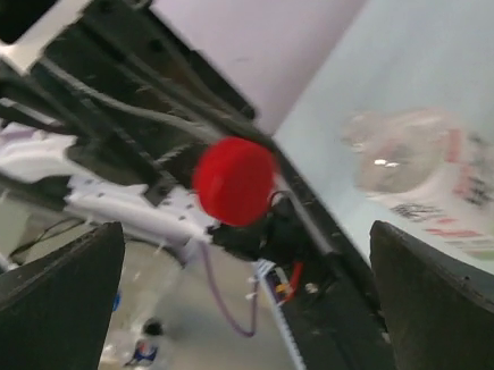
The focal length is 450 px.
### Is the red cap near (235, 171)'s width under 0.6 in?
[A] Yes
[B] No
B

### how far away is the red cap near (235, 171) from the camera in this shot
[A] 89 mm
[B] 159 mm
B

